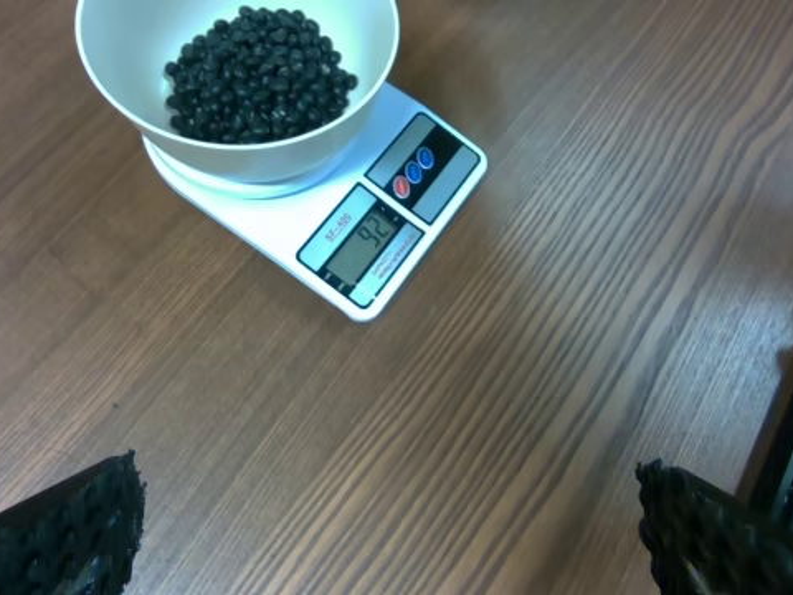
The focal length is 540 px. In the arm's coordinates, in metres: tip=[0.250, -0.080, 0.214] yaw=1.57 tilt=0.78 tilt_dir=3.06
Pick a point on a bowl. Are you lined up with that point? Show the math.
Bowl: at (131, 32)
Spot straight below the gripper: (368, 480)
Gap right in the picture ≈ -0.146 m
Gap up in the picture ≈ 0.244 m
Picture right, in the arm's axes = (cos(yaw), sin(yaw)) = (cos(1.57), sin(1.57)) = (0.001, 1.000)
Picture up, in the arm's axes = (-sin(yaw), cos(yaw)) = (-1.000, 0.001)
Move = gap right * picture right + gap up * picture up = -0.146 * (0.001, 1.000) + 0.244 * (-1.000, 0.001) = (-0.244, -0.146) m
Target = tip + move = (0.250, -0.080) + (-0.244, -0.146) = (0.006, -0.226) m
Distance to move = sqrt((-0.244)^2 + (-0.146)^2) = 0.284 m
Lined up (within 0.02 m)? 0.284 >= 0.02, so no
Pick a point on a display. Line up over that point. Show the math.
Display: at (370, 238)
Spot straight below the gripper: (368, 480)
Gap right in the picture ≈ -0.003 m
Gap up in the picture ≈ 0.145 m
Picture right, in the arm's axes = (cos(yaw), sin(yaw)) = (cos(1.57), sin(1.57)) = (0.001, 1.000)
Picture up, in the arm's axes = (-sin(yaw), cos(yaw)) = (-1.000, 0.001)
Move = gap right * picture right + gap up * picture up = -0.003 * (0.001, 1.000) + 0.145 * (-1.000, 0.001) = (-0.145, -0.003) m
Target = tip + move = (0.250, -0.080) + (-0.145, -0.003) = (0.105, -0.083) m
Distance to move = sqrt((-0.145)^2 + (-0.003)^2) = 0.145 m
Lined up before moving (within 0.02 m)? 0.145 >= 0.02, so no
